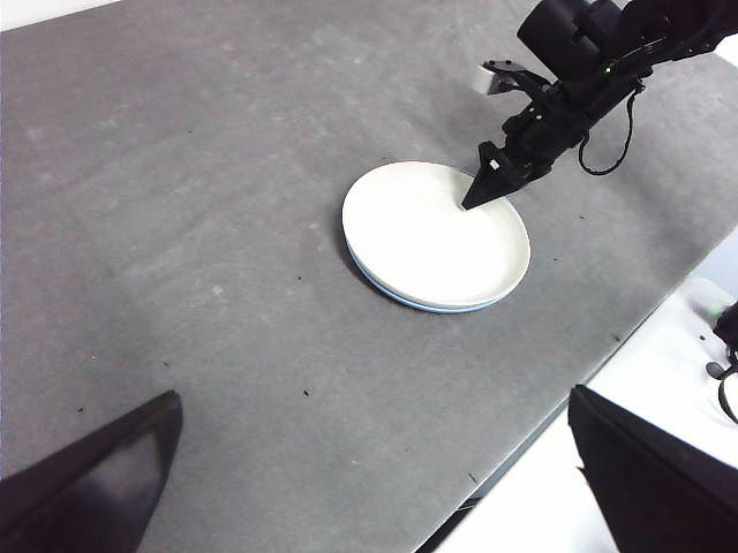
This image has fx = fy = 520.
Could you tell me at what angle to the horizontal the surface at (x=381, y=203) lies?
15 deg
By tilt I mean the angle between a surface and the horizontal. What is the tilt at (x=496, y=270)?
9 deg
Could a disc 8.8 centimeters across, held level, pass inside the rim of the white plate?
yes
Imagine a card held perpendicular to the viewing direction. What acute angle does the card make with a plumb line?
56 deg
